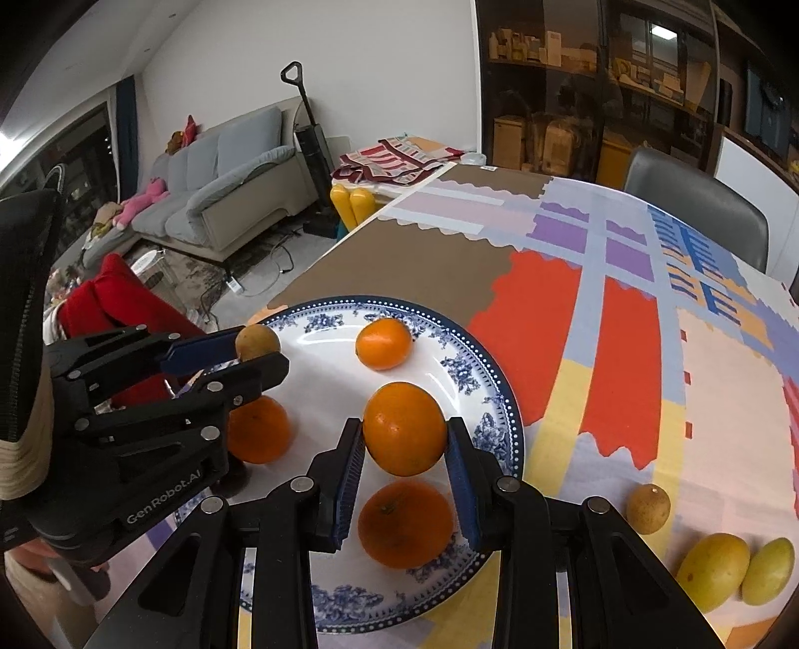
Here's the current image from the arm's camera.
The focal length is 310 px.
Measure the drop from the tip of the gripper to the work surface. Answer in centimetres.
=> I'd estimate 4.1 centimeters.
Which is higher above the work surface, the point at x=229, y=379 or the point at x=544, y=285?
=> It's the point at x=229, y=379.
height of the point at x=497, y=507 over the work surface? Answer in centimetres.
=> It's 7.7 centimeters up.
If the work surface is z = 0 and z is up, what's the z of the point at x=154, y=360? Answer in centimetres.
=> Its height is 7.8 centimeters.
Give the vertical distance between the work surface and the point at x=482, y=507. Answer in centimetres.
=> Its height is 8.0 centimeters.
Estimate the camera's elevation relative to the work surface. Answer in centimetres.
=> It's 16.3 centimeters up.
